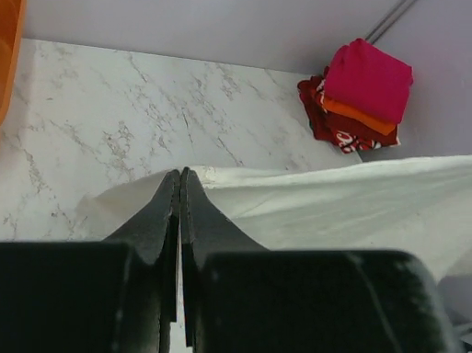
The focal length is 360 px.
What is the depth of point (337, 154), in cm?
96.8
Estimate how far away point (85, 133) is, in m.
0.712
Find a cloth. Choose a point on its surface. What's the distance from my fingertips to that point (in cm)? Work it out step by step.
Where the fingertips would meet: at (180, 180), depth ≈ 14.9 cm
Cloth: at (366, 80), depth ≈ 84.8 cm
Forward = object depth − fingertip depth = 84.8 − 14.9 = 69.9 cm
Right of the fingertips ≈ 43.2 cm
Down from the fingertips ≈ -14.8 cm
Distance = √(forward² + right² + down²) = √(69.9² + 43.2² + (-14.8)²) = 83.5 cm
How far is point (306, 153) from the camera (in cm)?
92.6
